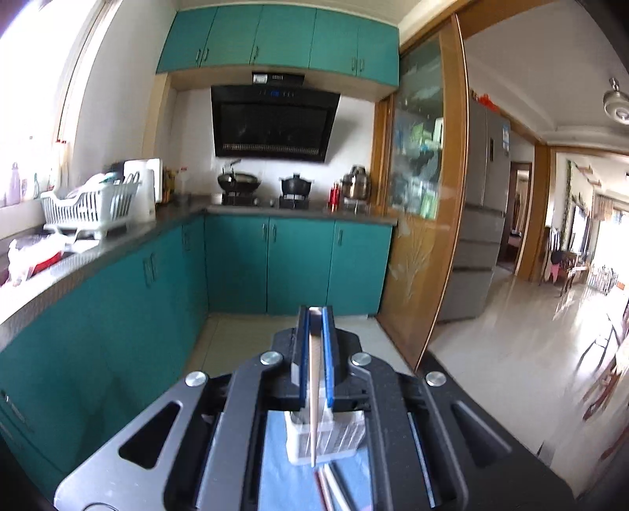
(1) Please tell me whether pixel 388,202 or pixel 359,76 is farther from the camera.
Solution: pixel 388,202
(2) what is distance of pixel 235,297 to the camera
Solution: 5 ft
(3) Pixel 405,296 is how far from the camera?
Solution: 5 ft
(4) the depth at pixel 212,89?
Solution: 4 ft
(5) what is distance of pixel 486,290 to the camera
Solution: 6 ft
(6) What distance is there between pixel 359,76 and pixel 405,296?
Solution: 5 ft
